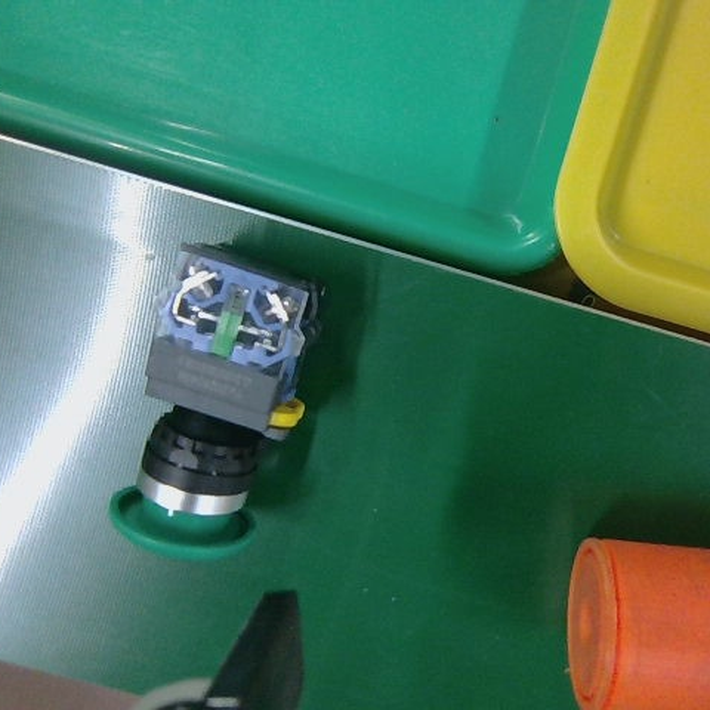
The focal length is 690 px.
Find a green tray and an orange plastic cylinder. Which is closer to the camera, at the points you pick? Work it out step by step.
Green tray: pixel (407, 124), depth ≈ 25.7 cm
Orange plastic cylinder: pixel (644, 599), depth ≈ 17.2 cm
Compare the depths: 17.2 < 25.7
Closer to the camera: orange plastic cylinder
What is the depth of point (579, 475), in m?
0.205
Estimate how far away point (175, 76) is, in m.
0.252
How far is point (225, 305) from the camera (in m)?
0.174
